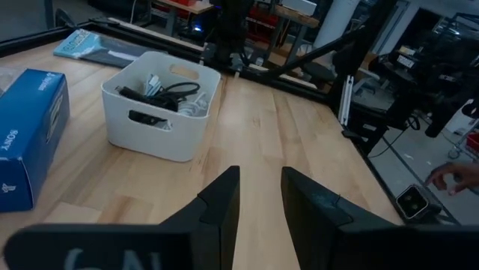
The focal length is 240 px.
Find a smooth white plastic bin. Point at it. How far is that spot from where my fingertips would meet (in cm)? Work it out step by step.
Where the fingertips would meet: at (263, 179), depth ≈ 11.0 cm
Smooth white plastic bin: at (172, 145), depth ≈ 31.5 cm
Ahead = object depth - fingertip depth = 31.5 - 11.0 = 20.5 cm
Right of the fingertips ≈ -9.9 cm
Down from the fingertips ≈ -0.9 cm
Total distance = √(ahead² + right² + down²) = √(20.5² + (-9.9)² + (-0.9)²) = 22.8 cm
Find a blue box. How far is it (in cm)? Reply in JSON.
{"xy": [34, 100], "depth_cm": 25.1}
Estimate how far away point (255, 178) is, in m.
0.36
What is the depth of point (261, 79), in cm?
70.9
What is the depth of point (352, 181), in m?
0.44
